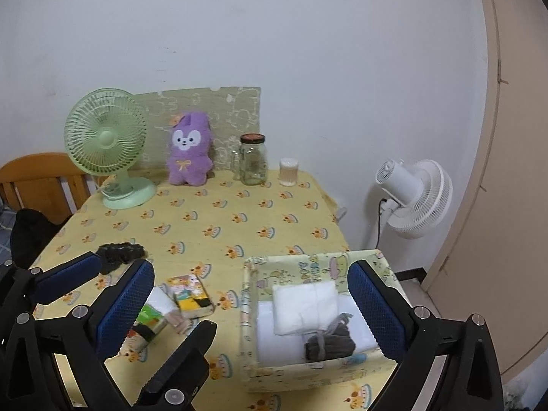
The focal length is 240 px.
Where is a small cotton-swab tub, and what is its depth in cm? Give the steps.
Location: (288, 172)
Opposite edges: (288, 186), (289, 158)
Span in pixels = sqrt((289 - 288)^2 + (186 - 158)^2) = 28 px
Real span: about 8.4 cm
Distance from the camera = focal length * real span / span in pixels = 240 * 8.4 / 28 = 72.0 cm
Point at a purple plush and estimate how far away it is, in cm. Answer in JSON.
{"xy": [189, 155], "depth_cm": 66.3}
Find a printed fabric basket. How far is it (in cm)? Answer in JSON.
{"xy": [313, 265], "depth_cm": 29.8}
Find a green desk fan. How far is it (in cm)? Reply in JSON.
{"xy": [108, 140], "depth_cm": 45.1}
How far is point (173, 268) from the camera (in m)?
0.403
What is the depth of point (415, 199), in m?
0.627
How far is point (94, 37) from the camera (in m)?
0.539
